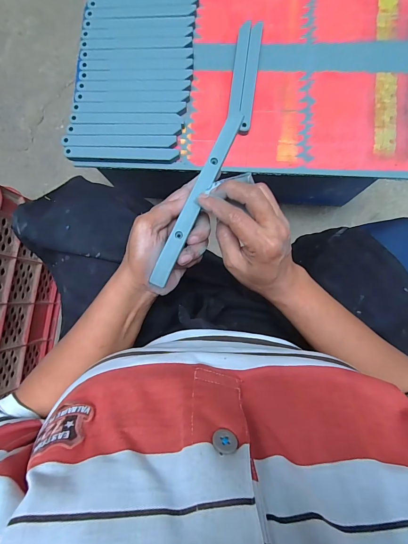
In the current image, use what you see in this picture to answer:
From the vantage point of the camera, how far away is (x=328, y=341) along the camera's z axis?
30.3cm

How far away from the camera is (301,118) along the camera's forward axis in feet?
1.654

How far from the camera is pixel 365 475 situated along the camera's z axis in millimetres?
152

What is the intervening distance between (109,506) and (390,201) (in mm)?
882

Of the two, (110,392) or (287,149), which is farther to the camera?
(287,149)

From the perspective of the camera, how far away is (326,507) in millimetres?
146

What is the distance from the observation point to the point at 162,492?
0.151 m

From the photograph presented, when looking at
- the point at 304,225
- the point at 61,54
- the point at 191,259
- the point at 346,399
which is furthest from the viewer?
the point at 61,54

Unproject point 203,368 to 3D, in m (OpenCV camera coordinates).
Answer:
(0.000, 0.070, 0.214)

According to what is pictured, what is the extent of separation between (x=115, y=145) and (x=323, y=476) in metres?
0.538

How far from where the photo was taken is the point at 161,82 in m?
0.522

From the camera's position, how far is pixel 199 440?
0.531 ft

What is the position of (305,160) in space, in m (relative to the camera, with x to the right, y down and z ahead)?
(0.170, -0.189, 0.498)

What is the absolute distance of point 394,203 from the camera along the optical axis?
77.3 cm

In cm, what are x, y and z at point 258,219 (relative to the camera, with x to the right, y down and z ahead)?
(5.0, -4.8, 26.9)

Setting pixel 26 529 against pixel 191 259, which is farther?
pixel 191 259

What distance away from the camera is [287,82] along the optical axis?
20.03 inches

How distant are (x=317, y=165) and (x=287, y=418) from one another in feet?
1.427

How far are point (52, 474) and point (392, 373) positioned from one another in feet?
0.989

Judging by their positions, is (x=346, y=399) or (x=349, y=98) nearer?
(x=346, y=399)

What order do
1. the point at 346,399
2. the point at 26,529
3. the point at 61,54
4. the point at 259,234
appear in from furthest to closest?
the point at 61,54, the point at 259,234, the point at 346,399, the point at 26,529

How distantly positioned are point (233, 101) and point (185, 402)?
0.489 metres

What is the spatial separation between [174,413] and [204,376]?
3.4 centimetres
